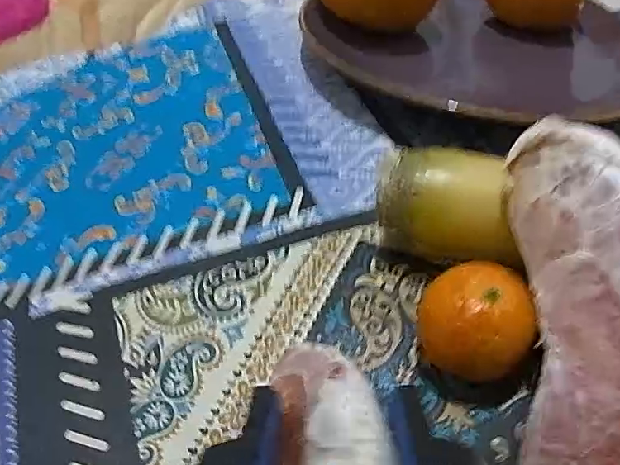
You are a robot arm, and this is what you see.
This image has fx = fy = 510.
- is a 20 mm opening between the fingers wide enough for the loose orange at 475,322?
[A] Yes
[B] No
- [B] No
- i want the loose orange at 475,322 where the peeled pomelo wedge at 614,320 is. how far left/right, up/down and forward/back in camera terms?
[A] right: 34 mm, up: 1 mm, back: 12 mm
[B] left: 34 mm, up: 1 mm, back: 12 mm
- [A] right: 34 mm, up: 1 mm, back: 12 mm
